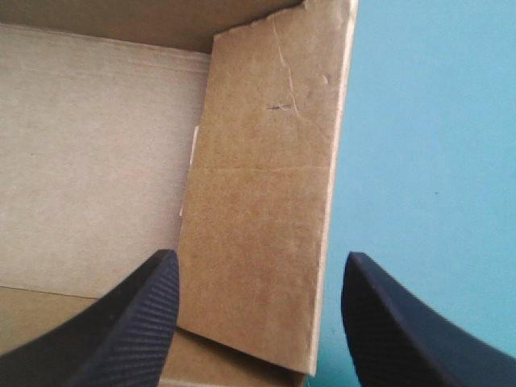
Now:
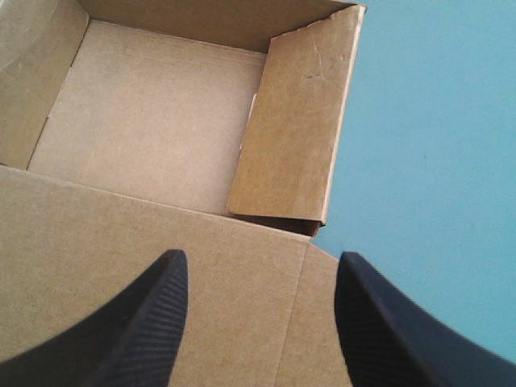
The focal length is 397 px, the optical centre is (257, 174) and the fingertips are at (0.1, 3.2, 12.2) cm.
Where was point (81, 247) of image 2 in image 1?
out of view
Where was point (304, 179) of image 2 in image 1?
[277, 291]
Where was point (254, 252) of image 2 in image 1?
out of view
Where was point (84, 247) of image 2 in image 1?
out of view
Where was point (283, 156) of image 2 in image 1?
[242, 243]
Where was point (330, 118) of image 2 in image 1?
[312, 188]
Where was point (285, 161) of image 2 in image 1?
[245, 252]
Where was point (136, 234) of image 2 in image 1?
out of view
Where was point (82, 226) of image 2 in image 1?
out of view
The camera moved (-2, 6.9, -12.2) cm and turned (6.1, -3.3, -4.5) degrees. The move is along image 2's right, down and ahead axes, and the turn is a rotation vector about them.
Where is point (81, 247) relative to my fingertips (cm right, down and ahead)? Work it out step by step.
In image 1: out of view, so can't triangulate
Depth ≈ 27.3 cm
Right of the camera ≈ -12.0 cm
Down from the camera ≈ 4.9 cm
Offset = (right, down, depth) - fingertips = (-12.0, 4.9, 27.3) - (0.1, 3.2, 12.2) = (-12.1, 1.7, 15.1) cm
If I closed now, would that point be between the fingertips? no
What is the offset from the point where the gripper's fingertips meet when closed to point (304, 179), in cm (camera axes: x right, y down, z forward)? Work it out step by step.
In image 1: (277, 291)
Lens distortion: small
Without the rotation = (277, 291) rotated by (-6.1, 3.3, 4.5) degrees = (290, 341)
Parallax in y = 341 - 179 = 162 px
Pixels from centre = 341 - 174 = 167 px
Depth = (focal length * move down - pixels from centre * move ahead) / parallax = (397 * 6.9 - 167 * (-12.2)) / 162 = (2739.3 - (-2037.4)) / 162 = 4776.7 / 162 = 29.5 cm
Right of the camera = (x - centre x) * depth / focal length = (304 - 257) * 29.5 / 397 = 3.5 cm
Down from the camera = (y - centre y) * depth / focal length = (179 - 174) * 29.5 / 397 = 0.4 cm
Offset = (right, down, depth) - fingertips = (3.5, 0.4, 29.5) - (0.1, 3.2, 12.2) = (3.4, -2.8, 17.3) cm
If I closed now, would that point be between the fingertips? no
